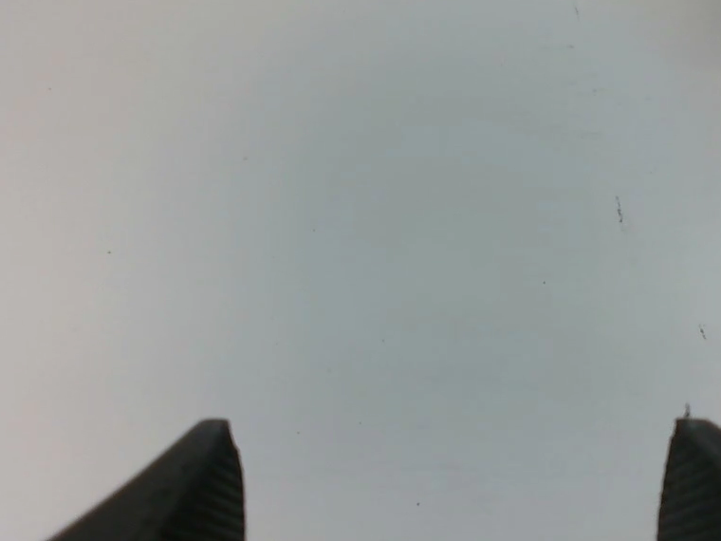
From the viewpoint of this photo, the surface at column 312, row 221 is 14.1 in away.
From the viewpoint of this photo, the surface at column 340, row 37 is 18.3 in away.
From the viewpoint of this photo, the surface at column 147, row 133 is 16.0 in away.
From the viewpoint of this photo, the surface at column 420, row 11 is 19.0 in away.
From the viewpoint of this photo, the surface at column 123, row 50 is 18.2 in away.
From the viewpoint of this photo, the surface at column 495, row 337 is 12.1 in away.
